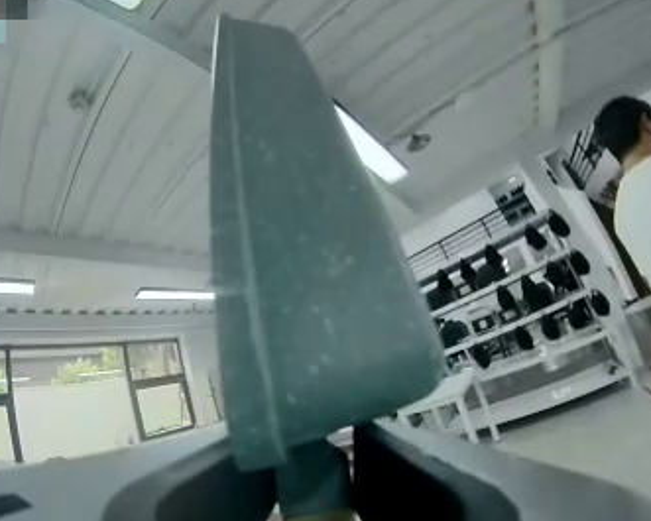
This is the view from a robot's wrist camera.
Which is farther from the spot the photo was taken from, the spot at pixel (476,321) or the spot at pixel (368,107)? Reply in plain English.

Depth comparison of the spot at pixel (476,321) and the spot at pixel (368,107): the farther is the spot at pixel (476,321).

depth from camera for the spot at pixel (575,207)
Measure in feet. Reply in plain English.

Seen from the camera, the spot at pixel (575,207) lies at a depth of 13.7 ft.

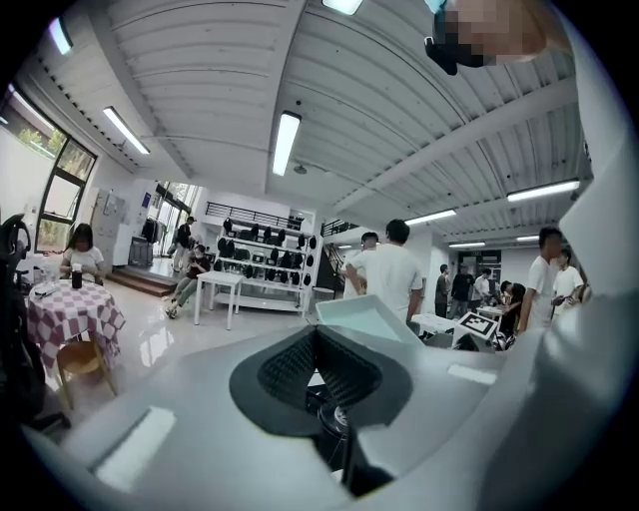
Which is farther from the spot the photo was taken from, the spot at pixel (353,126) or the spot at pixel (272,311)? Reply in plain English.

Depth comparison of the spot at pixel (353,126) and the spot at pixel (272,311): the farther is the spot at pixel (272,311).

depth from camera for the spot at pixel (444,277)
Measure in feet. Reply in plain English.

Seen from the camera, the spot at pixel (444,277) lies at a depth of 8.3 ft.

